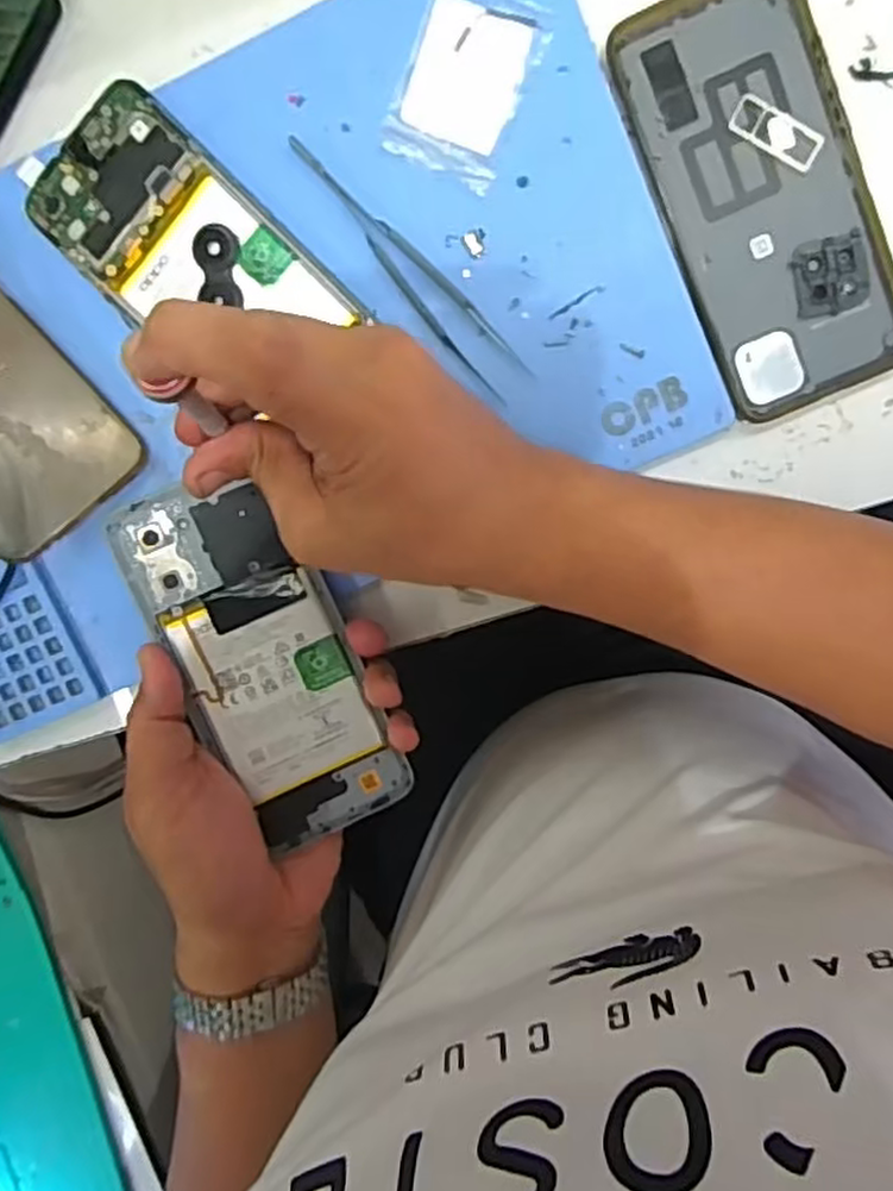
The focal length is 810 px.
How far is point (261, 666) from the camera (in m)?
0.348
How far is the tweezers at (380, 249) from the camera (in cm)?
33.5
